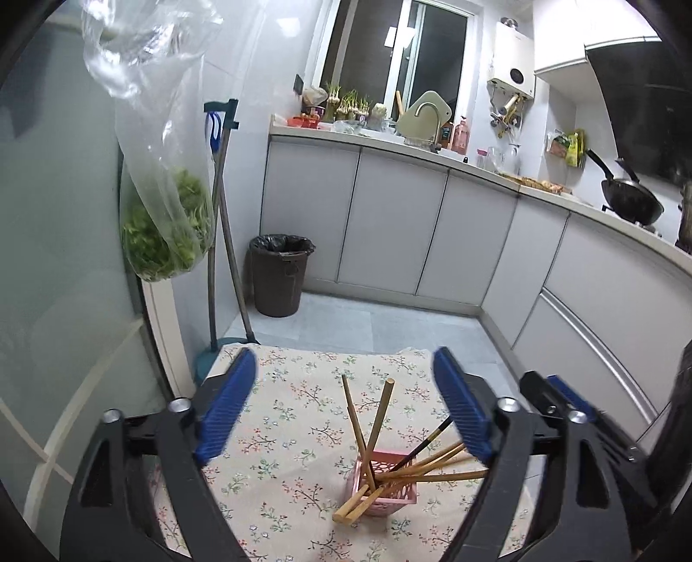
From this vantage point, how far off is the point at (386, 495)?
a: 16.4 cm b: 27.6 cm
b
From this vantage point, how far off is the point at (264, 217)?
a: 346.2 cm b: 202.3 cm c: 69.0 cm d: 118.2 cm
d
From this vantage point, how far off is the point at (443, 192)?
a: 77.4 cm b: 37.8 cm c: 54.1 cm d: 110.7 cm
d
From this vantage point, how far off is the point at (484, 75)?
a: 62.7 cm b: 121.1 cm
b
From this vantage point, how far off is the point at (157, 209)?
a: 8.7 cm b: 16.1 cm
b
